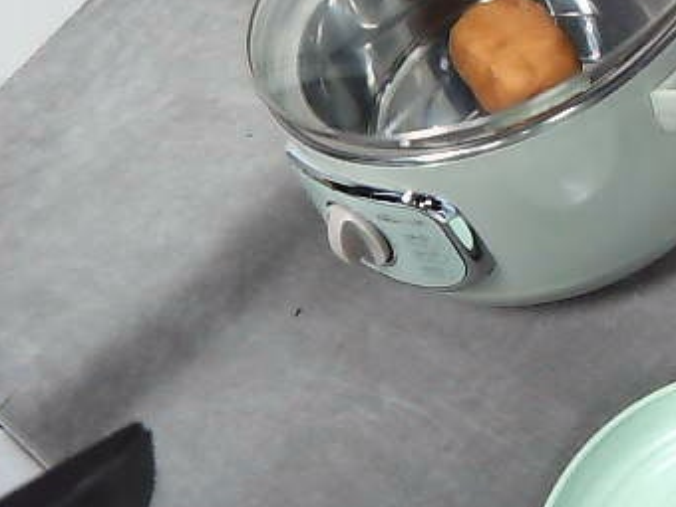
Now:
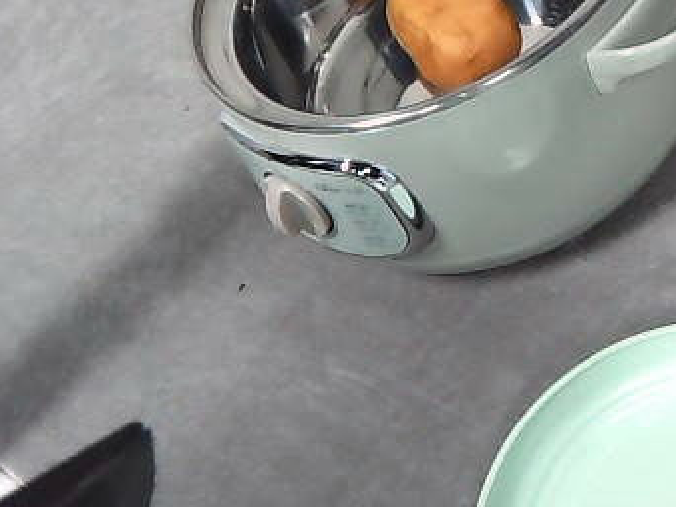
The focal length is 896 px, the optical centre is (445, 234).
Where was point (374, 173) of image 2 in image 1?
[435, 206]
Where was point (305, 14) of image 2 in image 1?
[368, 46]
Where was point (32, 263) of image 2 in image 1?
[97, 282]
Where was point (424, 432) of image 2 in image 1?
[477, 464]
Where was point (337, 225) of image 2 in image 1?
[396, 255]
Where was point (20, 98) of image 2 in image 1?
[90, 120]
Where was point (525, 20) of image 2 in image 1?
[587, 56]
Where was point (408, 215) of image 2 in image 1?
[467, 247]
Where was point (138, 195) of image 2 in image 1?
[200, 218]
